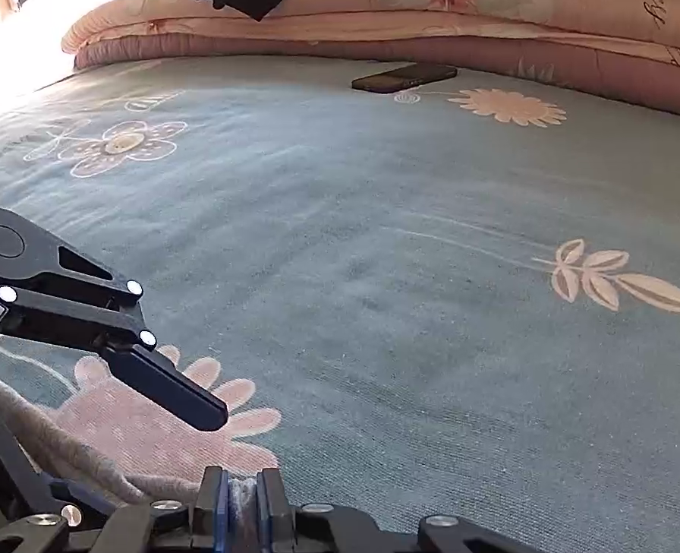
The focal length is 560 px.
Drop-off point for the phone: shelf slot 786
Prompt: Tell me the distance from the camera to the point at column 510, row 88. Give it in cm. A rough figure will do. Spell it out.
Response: Seventy-four centimetres.

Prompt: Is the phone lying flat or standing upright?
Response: Lying flat

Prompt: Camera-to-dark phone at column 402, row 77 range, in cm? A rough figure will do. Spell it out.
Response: Seventy-seven centimetres.

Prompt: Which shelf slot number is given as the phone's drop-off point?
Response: Slot 786

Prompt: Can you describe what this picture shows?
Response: Black robotic gripper parts reach over a blue-green floral bed sheet, with a dark phone lying near pink folded bedding at the back.

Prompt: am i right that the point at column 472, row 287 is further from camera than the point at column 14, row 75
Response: No.

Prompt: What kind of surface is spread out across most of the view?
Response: A blue-green floral bed sheet

